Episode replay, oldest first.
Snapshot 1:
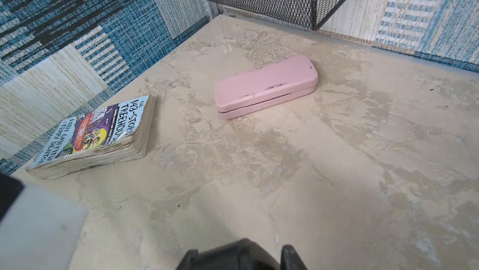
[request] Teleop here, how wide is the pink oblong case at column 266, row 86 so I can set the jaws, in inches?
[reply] 2.6
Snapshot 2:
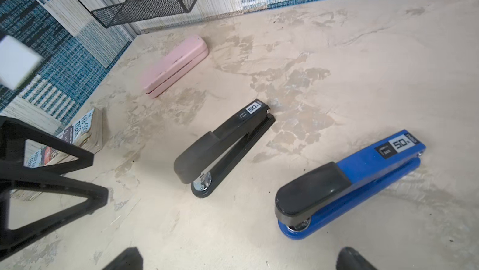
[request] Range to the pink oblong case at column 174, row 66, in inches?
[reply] 17.1
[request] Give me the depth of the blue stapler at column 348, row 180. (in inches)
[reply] 6.9
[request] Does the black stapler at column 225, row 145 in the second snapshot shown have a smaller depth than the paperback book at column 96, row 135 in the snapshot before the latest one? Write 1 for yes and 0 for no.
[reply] 1
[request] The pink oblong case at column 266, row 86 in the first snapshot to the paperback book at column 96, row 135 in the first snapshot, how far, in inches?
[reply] 11.8
